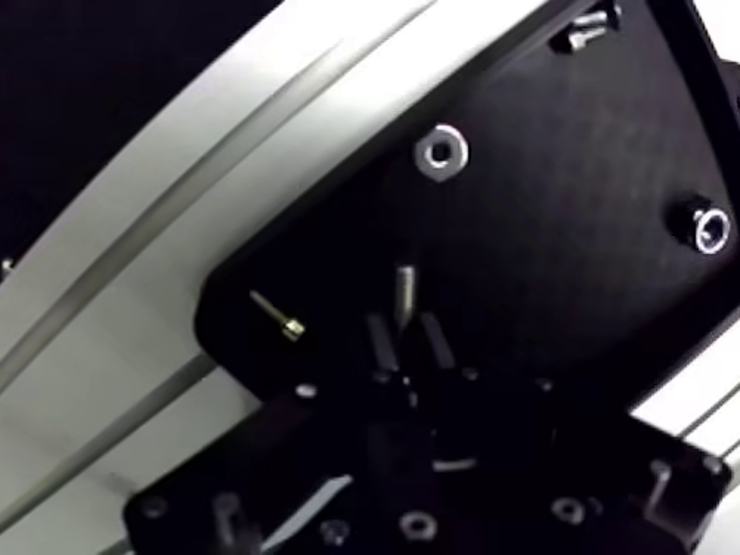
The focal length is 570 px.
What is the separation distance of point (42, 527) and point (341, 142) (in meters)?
0.231

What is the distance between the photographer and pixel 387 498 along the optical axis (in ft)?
0.292

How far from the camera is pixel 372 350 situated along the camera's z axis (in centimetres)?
15.8

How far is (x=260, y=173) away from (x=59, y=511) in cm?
18.8

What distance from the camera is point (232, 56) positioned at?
0.157 meters

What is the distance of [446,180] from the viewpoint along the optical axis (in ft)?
0.592

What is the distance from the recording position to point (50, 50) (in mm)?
145

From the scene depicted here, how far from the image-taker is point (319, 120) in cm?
16.9

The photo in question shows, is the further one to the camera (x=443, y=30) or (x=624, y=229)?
(x=624, y=229)

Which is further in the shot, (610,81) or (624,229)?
(624,229)

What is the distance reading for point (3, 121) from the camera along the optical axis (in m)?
0.151

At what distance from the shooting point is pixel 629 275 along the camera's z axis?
20.7 centimetres

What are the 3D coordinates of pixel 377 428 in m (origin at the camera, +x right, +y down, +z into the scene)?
(0.002, 0.030, 0.111)

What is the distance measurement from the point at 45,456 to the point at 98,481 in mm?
26

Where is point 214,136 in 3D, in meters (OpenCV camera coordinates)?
(-0.047, -0.044, 0.166)

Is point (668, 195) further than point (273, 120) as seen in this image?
Yes

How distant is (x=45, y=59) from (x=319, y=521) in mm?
154

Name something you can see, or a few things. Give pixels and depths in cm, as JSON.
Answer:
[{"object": "short silver fastener", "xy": [584, 28], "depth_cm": 15.8}, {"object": "small brass-tipped screw", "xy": [279, 316], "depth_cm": 18.4}]
